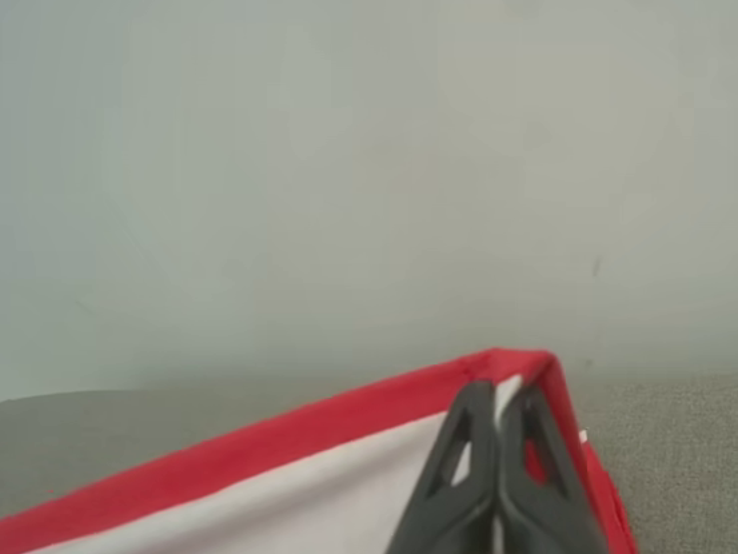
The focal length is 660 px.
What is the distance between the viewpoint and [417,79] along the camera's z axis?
36.4cm

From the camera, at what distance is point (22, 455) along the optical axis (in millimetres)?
393

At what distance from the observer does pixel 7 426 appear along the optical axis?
0.43 meters

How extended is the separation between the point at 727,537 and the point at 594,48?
0.756ft

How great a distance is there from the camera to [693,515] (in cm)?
20.7

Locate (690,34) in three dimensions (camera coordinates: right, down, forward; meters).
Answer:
(0.147, -0.114, 0.288)

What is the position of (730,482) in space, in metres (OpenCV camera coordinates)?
(0.129, 0.074, 0.212)

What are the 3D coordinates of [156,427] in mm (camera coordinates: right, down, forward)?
(-107, 79, 369)

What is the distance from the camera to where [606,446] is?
0.806ft

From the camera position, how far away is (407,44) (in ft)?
1.17

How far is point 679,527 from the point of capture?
204mm

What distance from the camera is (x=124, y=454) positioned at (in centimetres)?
35.9

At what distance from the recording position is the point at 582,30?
1.018ft
